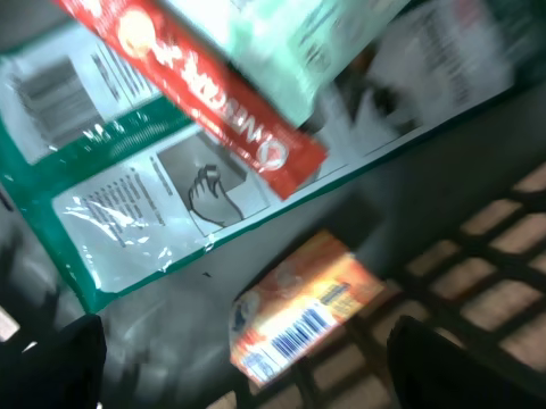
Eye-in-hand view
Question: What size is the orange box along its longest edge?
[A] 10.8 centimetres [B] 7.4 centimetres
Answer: B

